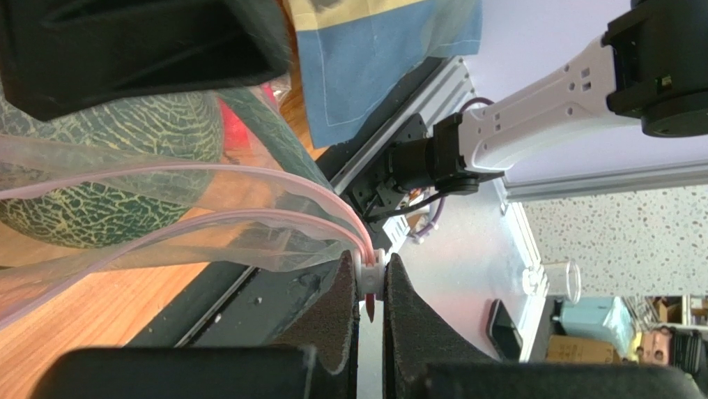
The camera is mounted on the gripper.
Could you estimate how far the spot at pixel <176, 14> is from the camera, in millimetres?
107mm
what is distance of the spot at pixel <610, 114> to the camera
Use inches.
11.9in
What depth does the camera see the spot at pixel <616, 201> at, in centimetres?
227.9cm
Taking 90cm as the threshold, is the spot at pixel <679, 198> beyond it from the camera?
Yes
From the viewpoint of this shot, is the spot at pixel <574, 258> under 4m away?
Yes
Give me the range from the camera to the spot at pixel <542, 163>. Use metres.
0.826m
